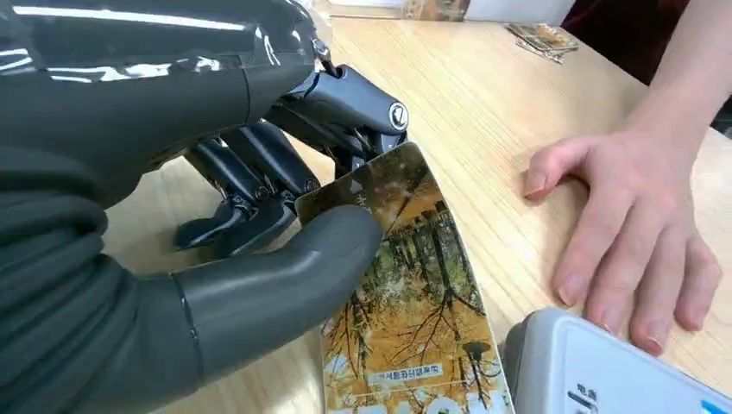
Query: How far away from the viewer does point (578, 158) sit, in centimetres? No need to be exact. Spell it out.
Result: twenty-six centimetres
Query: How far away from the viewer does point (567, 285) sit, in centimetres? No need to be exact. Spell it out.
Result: twenty centimetres
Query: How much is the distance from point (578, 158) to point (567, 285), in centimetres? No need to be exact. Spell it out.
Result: eleven centimetres
